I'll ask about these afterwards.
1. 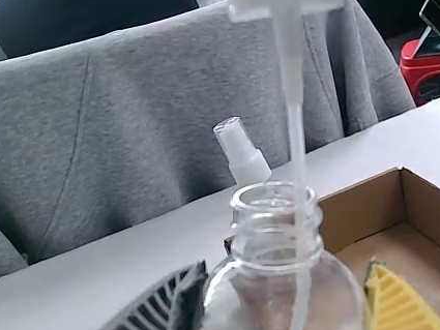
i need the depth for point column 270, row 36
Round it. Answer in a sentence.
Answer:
In camera coordinates, point column 270, row 36 has a depth of 47 cm.
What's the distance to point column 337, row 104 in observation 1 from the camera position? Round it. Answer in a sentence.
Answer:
From the lens, point column 337, row 104 in observation 1 is about 54 cm away.
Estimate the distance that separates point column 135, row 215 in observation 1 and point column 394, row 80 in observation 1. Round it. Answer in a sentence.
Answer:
In the real scene, point column 135, row 215 in observation 1 and point column 394, row 80 in observation 1 are separated by 35 cm, point to point.
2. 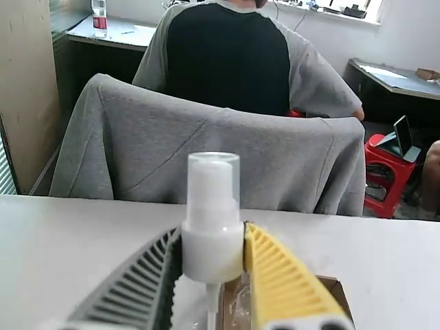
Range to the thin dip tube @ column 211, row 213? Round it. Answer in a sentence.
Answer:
The thin dip tube @ column 211, row 213 appears at a camera distance of 11 cm.
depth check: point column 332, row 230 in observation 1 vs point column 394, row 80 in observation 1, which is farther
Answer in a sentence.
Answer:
Looking at point column 332, row 230 in observation 1 and point column 394, row 80 in observation 1, the one further back is point column 394, row 80 in observation 1.
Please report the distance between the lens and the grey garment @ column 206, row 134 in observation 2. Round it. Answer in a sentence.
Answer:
The z-distance from the camera to the grey garment @ column 206, row 134 in observation 2 is 47 cm.
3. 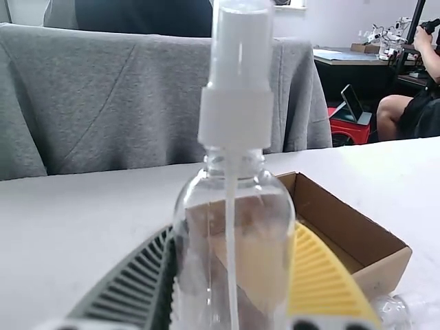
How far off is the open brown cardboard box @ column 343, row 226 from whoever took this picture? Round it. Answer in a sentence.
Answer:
From where the picture was taken, the open brown cardboard box @ column 343, row 226 is about 32 cm away.
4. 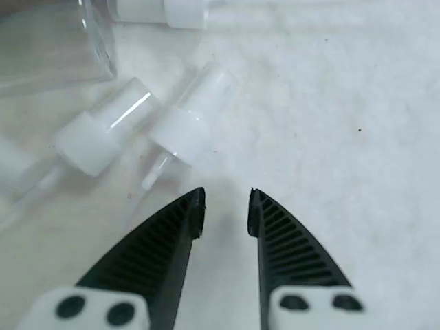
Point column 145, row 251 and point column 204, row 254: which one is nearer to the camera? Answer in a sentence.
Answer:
Of point column 145, row 251 and point column 204, row 254, the camera is closer to point column 145, row 251.
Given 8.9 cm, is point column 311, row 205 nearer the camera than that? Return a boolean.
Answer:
false
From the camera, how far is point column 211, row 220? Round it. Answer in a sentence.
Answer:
From the lens, point column 211, row 220 is about 14 cm away.
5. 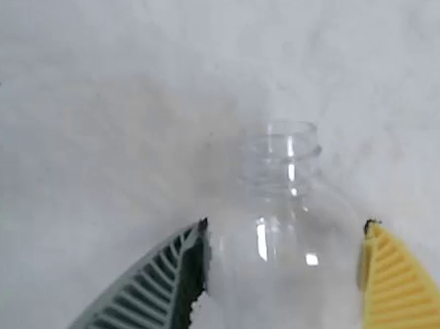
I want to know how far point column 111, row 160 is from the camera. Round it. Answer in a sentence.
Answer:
Point column 111, row 160 appears at a camera distance of 14 cm.
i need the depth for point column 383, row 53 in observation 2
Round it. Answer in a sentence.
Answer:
Point column 383, row 53 in observation 2 is at a depth of 209 cm.
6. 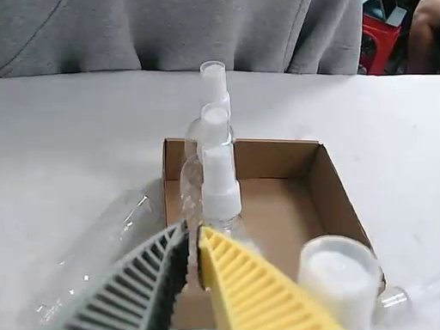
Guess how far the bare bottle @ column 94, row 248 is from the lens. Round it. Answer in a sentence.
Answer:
The camera is separated from the bare bottle @ column 94, row 248 by 32 cm.
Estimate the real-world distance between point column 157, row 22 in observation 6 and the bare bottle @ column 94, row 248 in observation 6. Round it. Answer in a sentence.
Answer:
The distance of point column 157, row 22 in observation 6 from the bare bottle @ column 94, row 248 in observation 6 is about 26 cm.
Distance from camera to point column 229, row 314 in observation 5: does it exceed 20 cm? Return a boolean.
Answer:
false
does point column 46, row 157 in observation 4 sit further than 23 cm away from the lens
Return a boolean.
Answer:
false
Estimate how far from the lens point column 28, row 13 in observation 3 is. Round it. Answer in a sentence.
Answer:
The z-distance from the camera to point column 28, row 13 in observation 3 is 142 cm.
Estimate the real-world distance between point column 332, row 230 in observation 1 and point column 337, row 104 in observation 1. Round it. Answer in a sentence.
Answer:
The Euclidean distance from point column 332, row 230 in observation 1 to point column 337, row 104 in observation 1 measures 23 cm.
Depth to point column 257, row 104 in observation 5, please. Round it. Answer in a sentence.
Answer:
Point column 257, row 104 in observation 5 lies at roughly 13 cm from the camera.
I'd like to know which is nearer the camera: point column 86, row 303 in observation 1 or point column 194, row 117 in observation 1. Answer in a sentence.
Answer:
Comparing point column 86, row 303 in observation 1 and point column 194, row 117 in observation 1, the smaller distance from the camera belongs to point column 86, row 303 in observation 1.
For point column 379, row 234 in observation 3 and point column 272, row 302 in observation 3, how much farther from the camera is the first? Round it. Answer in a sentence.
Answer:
The extra depth of point column 379, row 234 in observation 3 over point column 272, row 302 in observation 3 is 18 cm.
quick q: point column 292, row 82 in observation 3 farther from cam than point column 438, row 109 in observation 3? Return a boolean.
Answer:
false
